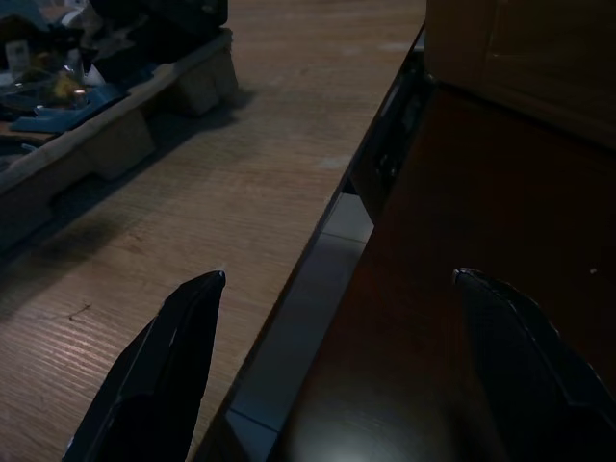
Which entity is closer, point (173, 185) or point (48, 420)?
point (48, 420)

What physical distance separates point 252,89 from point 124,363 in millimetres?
364

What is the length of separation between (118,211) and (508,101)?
0.953 ft

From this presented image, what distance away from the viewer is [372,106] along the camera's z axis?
12.91 inches

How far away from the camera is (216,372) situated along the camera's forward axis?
168mm

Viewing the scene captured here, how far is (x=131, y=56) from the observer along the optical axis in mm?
276

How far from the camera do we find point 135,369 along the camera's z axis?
6.9cm

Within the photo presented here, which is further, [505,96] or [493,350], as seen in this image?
[505,96]

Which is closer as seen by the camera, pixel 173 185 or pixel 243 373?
pixel 243 373

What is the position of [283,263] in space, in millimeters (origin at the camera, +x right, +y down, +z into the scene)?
(-13, 20, 210)

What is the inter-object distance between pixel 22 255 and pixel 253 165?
0.165m

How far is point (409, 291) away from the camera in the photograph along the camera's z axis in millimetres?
196

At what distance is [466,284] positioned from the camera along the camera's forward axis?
0.333 ft

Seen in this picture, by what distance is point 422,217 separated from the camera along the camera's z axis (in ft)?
0.779

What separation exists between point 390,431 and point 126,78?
0.274 m

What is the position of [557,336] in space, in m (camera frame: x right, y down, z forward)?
(0.048, 0.021, 0.075)

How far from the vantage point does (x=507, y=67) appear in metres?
0.269

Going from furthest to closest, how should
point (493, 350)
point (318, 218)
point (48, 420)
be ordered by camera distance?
point (318, 218), point (48, 420), point (493, 350)

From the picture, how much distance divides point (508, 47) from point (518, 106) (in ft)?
0.134

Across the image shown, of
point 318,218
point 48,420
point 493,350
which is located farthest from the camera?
point 318,218

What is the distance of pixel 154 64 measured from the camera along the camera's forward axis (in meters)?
0.286

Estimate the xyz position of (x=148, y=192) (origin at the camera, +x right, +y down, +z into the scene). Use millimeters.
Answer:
(-118, -25, 287)

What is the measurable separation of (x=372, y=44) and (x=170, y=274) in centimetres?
34.3
